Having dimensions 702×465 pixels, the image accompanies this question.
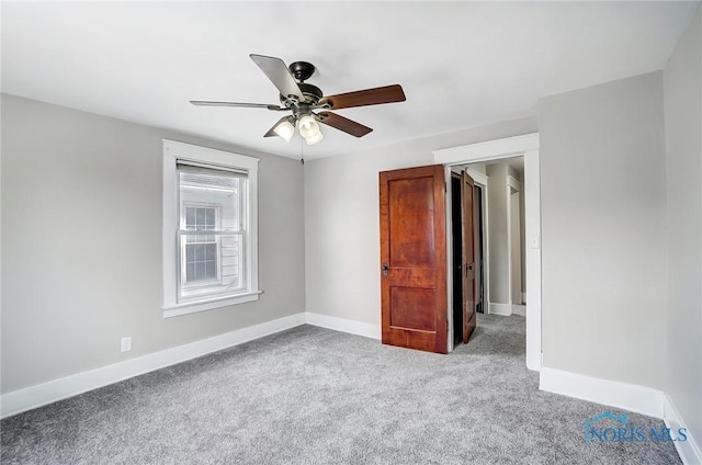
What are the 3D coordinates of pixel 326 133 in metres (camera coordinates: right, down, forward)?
(-0.27, -1.08, 3.49)

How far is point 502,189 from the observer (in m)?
5.39

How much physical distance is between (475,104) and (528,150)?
72 cm

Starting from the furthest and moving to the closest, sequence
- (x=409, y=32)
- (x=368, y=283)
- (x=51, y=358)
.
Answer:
(x=368, y=283) → (x=51, y=358) → (x=409, y=32)

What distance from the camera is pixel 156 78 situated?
2.28 m

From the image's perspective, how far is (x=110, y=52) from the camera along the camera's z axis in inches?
76.9

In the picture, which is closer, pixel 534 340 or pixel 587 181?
pixel 587 181

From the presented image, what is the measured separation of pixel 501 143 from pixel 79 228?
154 inches

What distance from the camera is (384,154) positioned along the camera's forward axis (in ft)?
13.2

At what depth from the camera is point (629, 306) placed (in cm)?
234

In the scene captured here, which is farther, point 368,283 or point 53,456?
point 368,283

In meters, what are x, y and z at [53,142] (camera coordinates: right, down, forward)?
(-2.44, -0.74, 2.64)

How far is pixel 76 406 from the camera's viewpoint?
2504 millimetres

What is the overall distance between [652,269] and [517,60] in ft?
5.68

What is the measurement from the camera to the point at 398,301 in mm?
3754

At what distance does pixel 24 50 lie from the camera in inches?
75.6

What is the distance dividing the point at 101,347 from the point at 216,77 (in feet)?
8.32

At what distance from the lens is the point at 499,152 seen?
3.18 metres

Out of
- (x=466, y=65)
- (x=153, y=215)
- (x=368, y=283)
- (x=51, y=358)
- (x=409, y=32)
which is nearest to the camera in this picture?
(x=409, y=32)

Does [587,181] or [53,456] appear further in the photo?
[587,181]

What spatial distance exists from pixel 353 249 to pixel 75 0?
3357 mm

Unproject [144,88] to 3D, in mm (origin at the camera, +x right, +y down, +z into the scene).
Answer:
(-1553, -1083, 2422)

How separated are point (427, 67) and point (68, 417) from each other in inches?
140
